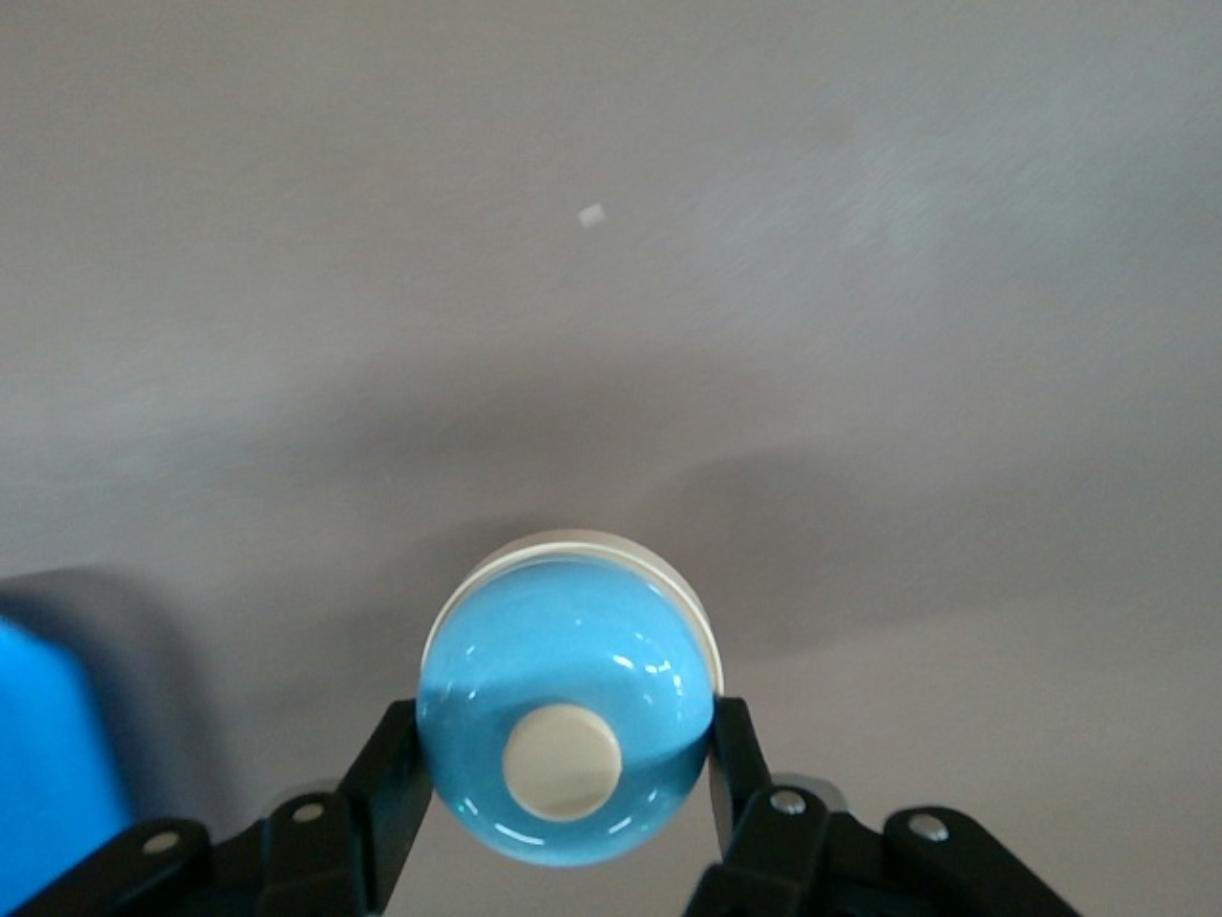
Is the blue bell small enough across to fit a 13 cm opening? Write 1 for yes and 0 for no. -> 1
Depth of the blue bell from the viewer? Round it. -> approximately 12 cm
